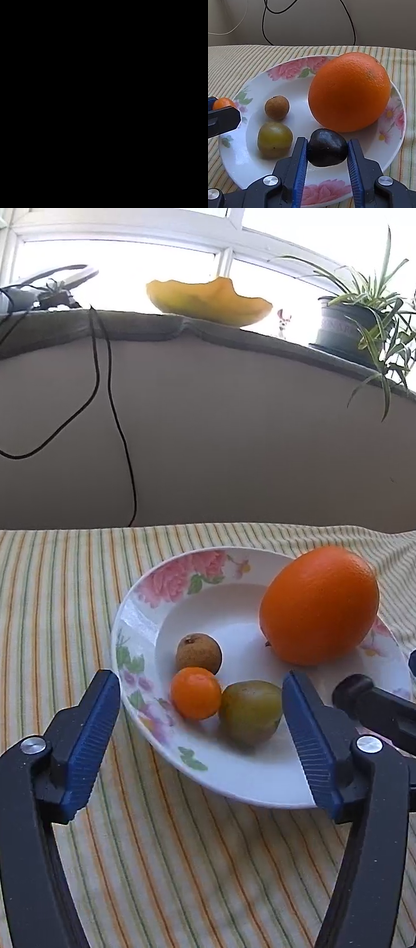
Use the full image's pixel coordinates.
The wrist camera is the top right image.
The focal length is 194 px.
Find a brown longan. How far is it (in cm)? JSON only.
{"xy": [277, 108], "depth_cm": 19.2}
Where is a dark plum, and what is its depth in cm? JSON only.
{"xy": [327, 147], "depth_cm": 10.8}
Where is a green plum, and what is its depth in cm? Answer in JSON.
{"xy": [274, 139], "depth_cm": 15.6}
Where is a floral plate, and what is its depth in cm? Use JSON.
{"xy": [236, 147], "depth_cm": 15.9}
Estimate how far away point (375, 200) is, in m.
0.070
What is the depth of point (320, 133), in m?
0.114
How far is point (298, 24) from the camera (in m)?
0.498
